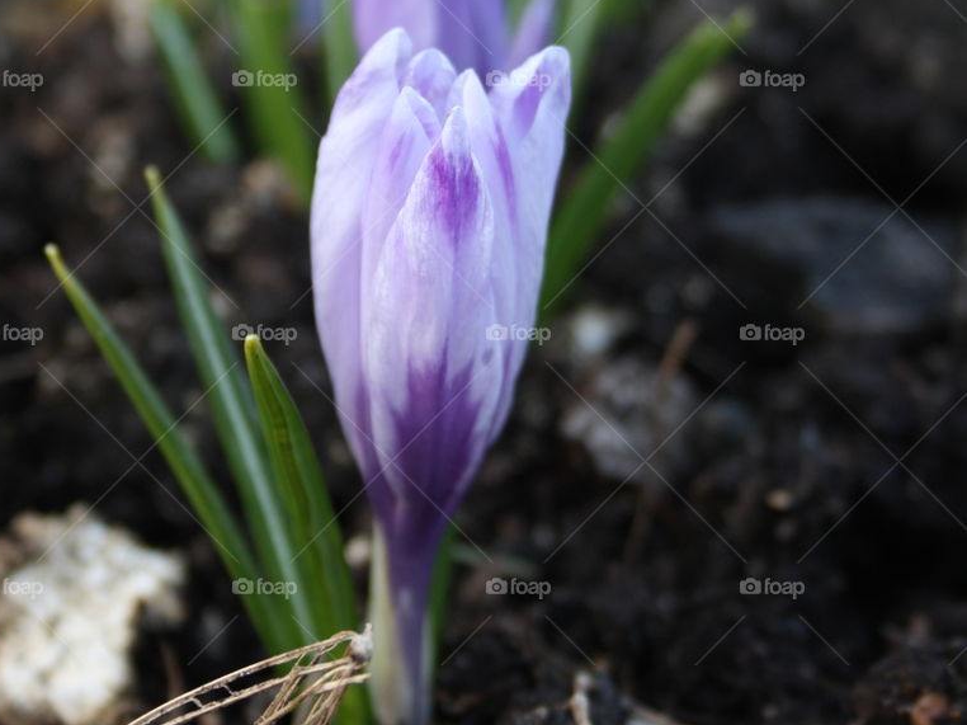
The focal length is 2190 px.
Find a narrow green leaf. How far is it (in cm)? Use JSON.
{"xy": [231, 409], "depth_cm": 30.1}
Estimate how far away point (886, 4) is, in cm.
49.1
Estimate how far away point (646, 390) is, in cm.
38.5
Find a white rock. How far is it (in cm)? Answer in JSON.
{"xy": [56, 629], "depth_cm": 34.1}
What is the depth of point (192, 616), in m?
0.35
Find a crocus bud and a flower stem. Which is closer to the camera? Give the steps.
Crocus bud: pixel (428, 301), depth ≈ 26.4 cm
Flower stem: pixel (400, 638), depth ≈ 29.8 cm
Compare the depths: 26.4 < 29.8
Answer: crocus bud
